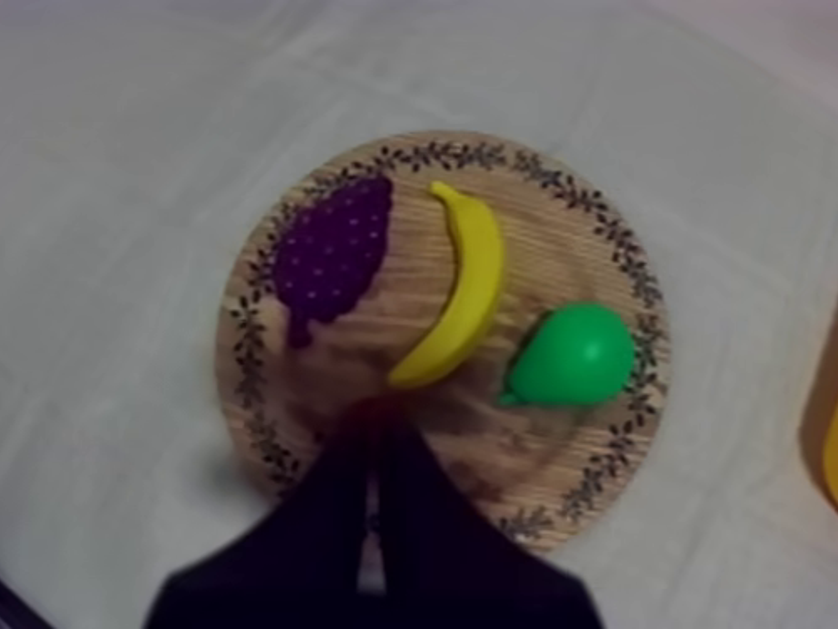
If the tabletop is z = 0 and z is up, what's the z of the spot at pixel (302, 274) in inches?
About 1.8 inches
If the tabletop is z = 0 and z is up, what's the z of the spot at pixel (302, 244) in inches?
About 1.9 inches
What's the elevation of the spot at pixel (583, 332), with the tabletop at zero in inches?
About 2.3 inches
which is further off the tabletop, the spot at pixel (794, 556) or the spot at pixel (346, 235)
The spot at pixel (346, 235)
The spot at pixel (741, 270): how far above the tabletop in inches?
About 0.0 inches
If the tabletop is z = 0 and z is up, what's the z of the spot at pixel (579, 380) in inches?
About 1.9 inches
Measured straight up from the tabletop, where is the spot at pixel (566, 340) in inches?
About 2.2 inches
